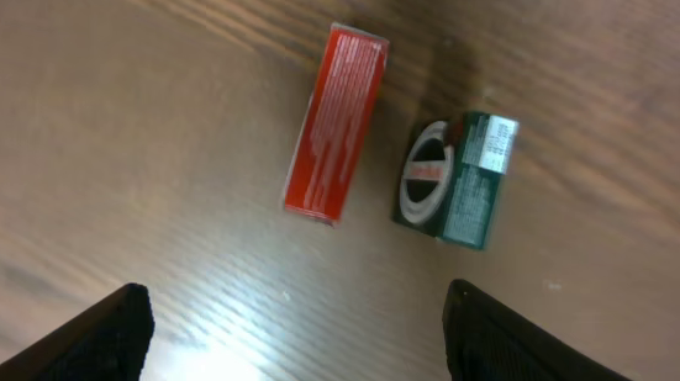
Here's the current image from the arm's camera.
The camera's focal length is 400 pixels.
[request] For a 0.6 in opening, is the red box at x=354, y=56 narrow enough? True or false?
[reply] False.
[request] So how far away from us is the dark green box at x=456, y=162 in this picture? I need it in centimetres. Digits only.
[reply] 18.3
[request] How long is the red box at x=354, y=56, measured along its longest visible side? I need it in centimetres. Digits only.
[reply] 8.6
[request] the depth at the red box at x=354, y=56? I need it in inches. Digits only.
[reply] 7.1
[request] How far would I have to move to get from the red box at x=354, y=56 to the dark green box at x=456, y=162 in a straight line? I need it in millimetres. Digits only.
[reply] 67
